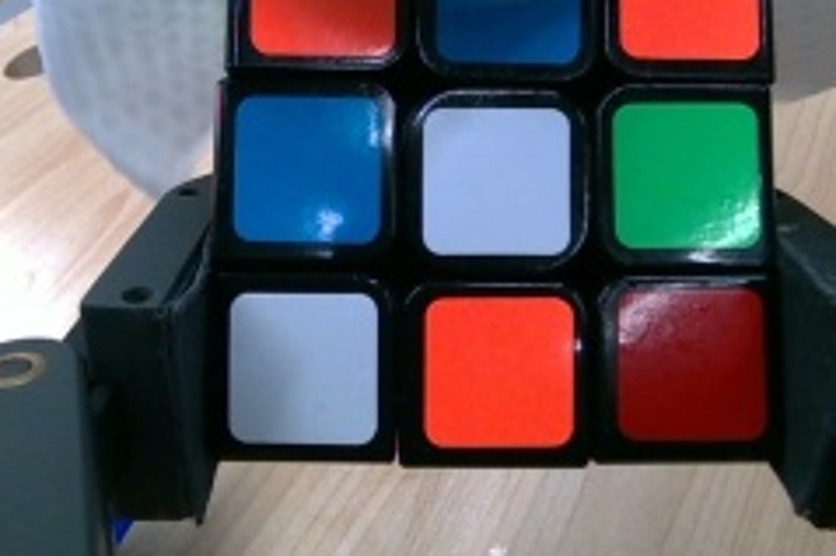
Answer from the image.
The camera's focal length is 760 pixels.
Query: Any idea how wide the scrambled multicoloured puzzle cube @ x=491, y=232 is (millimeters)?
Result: Looks like 58 mm.
